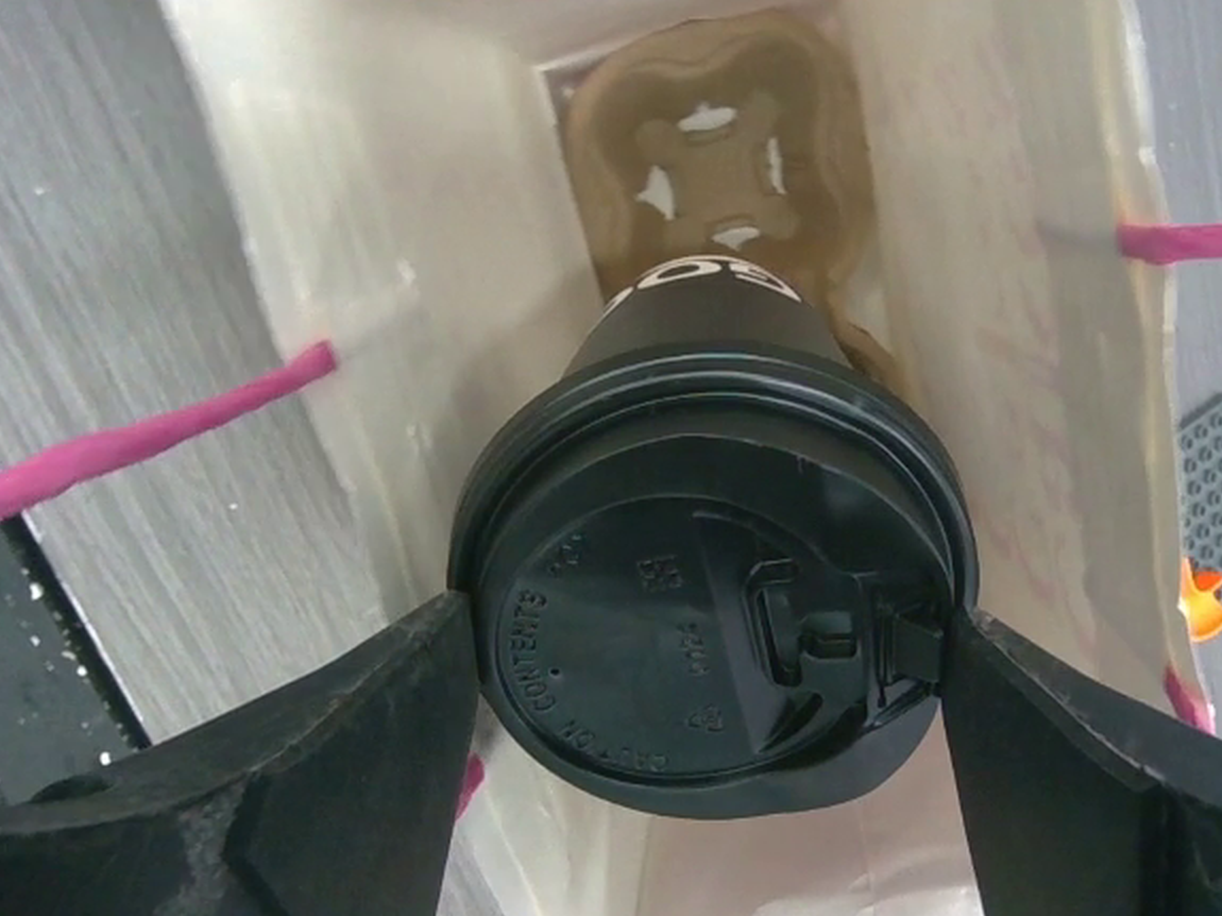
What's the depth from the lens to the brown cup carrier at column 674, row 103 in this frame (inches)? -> 12.8 inches.
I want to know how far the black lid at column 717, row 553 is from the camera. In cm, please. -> 13.5 centimetres.
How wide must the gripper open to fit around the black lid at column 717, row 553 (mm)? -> 81 millimetres.
